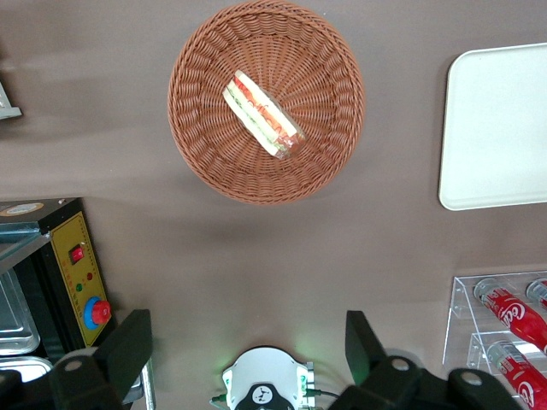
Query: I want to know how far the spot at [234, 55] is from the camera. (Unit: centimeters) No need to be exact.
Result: ~50 centimetres.
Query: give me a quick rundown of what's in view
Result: A round woven basket holding a wrapped sandwich-like item sits near the top, with a white tray to its right. At the lower left is a black and yellow appliance with red controls, and at the lower right a clear holder has red bottles in it. Dark gripper parts and a white device show along the bottom edge.
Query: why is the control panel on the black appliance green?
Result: The panel isn't green, it's yellow.
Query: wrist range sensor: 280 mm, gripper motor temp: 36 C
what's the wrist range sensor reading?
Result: 280 mm
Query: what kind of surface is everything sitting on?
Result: It's a plain, smooth grey-brown surface.
